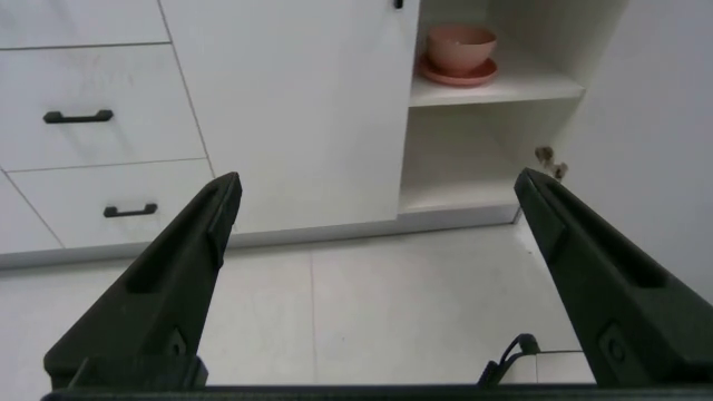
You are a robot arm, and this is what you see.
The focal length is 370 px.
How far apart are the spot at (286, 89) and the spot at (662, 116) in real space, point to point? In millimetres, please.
636 millimetres
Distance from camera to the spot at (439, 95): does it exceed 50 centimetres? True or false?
True
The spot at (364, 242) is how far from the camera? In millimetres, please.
962 millimetres
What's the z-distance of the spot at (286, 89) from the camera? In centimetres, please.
62.9 centimetres
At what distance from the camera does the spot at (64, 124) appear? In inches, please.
25.2 inches
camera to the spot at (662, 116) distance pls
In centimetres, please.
60.7 centimetres
